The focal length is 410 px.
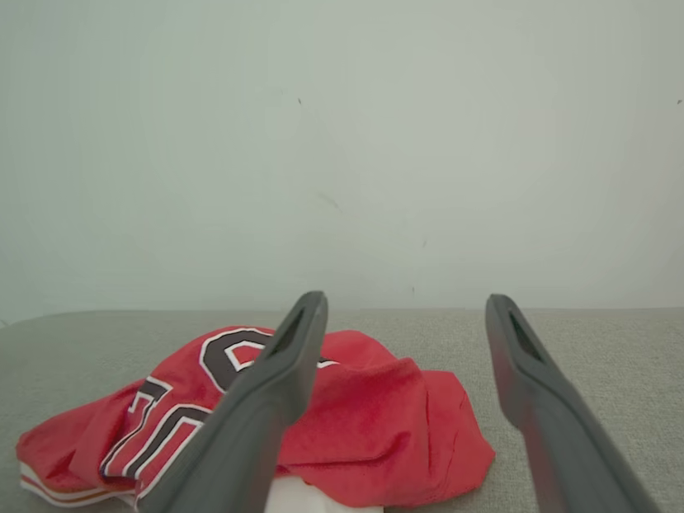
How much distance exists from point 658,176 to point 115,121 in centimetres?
88.2

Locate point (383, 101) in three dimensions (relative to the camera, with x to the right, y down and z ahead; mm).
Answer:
(60, -232, 601)

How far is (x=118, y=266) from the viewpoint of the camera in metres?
0.89

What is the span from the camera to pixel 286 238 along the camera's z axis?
2.442ft

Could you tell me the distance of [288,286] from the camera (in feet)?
2.57

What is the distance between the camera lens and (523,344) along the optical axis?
87 mm

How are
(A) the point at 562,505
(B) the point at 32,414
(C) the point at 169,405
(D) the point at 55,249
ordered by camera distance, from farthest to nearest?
(D) the point at 55,249
(B) the point at 32,414
(C) the point at 169,405
(A) the point at 562,505

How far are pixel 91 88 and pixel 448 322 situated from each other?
0.72 metres

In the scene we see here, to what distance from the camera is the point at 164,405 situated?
213mm

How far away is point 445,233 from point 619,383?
0.40 metres

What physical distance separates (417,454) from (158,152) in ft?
2.34

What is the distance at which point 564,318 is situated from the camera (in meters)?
0.38

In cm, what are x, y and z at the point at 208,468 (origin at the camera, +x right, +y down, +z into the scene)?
(-2.0, 3.3, 6.7)

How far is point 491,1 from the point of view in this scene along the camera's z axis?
50.6 centimetres

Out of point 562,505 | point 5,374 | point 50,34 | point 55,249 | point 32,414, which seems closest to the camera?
point 562,505

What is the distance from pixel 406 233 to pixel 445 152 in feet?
0.49

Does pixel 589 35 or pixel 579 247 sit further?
pixel 579 247

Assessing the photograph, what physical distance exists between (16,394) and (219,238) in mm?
425

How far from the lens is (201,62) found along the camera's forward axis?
66.5cm

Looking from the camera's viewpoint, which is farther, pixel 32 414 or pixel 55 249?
pixel 55 249

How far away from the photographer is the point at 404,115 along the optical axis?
598 millimetres

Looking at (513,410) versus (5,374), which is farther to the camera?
(5,374)

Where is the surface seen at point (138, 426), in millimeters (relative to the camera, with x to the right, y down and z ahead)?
(-99, 84, 217)
